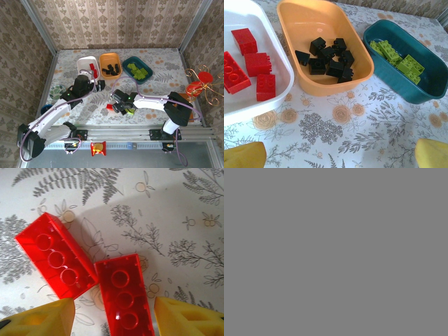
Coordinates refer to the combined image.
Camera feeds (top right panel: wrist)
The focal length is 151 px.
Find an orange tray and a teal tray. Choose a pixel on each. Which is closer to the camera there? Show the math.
Orange tray: pixel (367, 69), depth ≈ 32.9 cm
Teal tray: pixel (444, 73), depth ≈ 40.6 cm
Depths: 32.9 < 40.6
Closer to the camera: orange tray
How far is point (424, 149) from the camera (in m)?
0.09
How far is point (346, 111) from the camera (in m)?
0.32
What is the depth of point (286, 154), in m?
0.25
